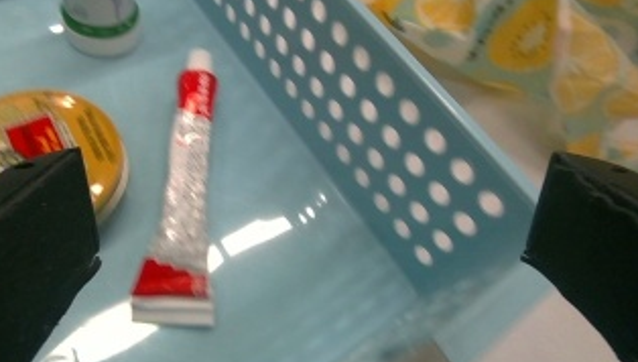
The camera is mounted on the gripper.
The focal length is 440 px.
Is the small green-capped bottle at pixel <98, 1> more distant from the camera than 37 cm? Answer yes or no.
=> no
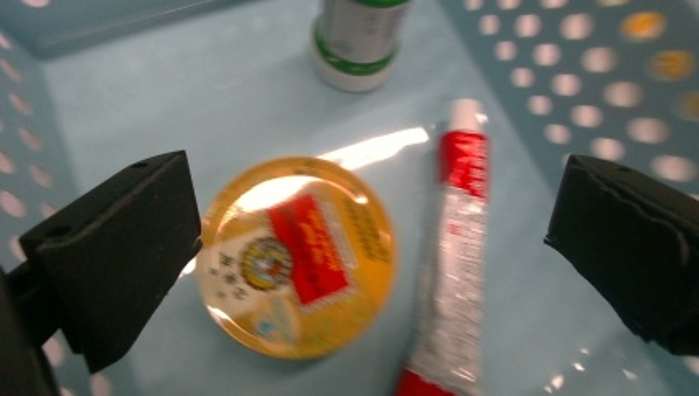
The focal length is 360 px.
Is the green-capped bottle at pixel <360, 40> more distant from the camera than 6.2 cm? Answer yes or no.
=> yes
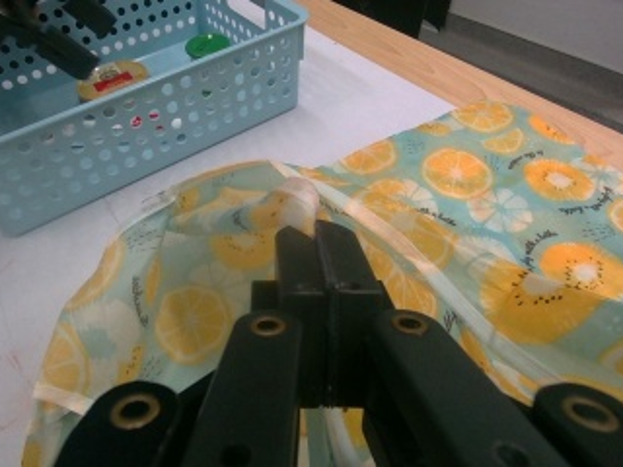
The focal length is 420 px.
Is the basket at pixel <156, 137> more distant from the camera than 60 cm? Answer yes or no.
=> no
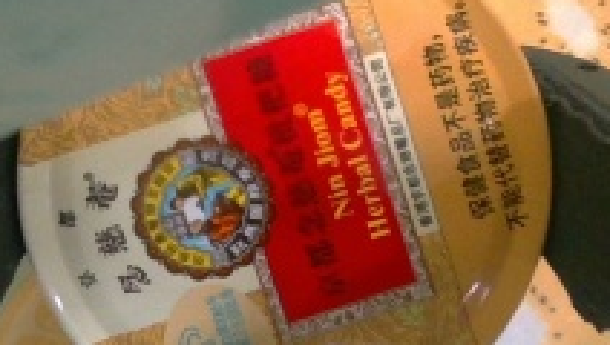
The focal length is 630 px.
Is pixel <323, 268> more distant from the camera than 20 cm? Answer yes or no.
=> no
